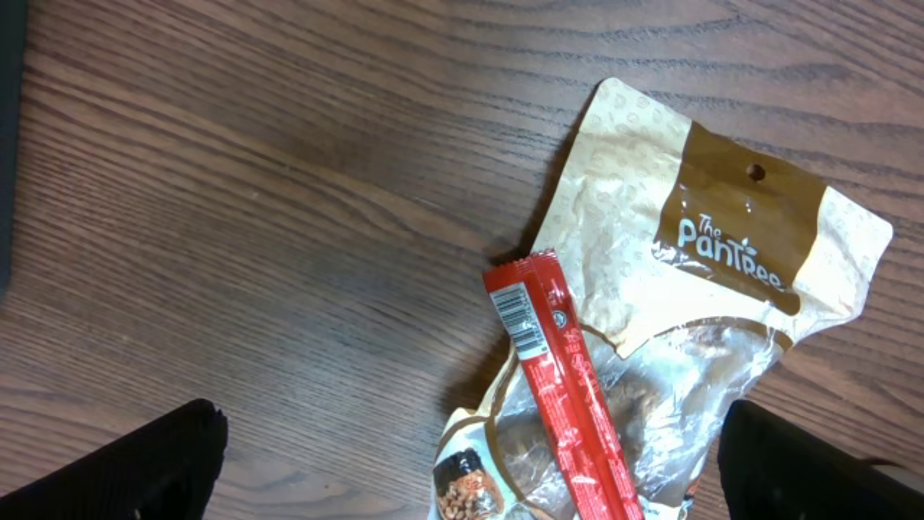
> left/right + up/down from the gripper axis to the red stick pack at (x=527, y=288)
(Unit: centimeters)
The gripper should go 2.8 cm right and 2.7 cm down.
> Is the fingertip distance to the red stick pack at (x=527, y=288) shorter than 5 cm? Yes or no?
No
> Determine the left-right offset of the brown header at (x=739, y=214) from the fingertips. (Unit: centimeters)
Estimate: 11.5 cm right.
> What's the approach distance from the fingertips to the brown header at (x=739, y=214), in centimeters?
Estimated 11.2 cm.
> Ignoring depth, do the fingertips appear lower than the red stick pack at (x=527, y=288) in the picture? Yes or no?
Yes.
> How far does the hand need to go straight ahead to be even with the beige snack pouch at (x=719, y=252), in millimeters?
I'd say 103 mm.
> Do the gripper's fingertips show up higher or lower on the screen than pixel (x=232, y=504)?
In the photo, the gripper's fingertips appear higher than pixel (x=232, y=504).
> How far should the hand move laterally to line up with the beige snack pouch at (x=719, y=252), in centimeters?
Probably 10.6 cm right.
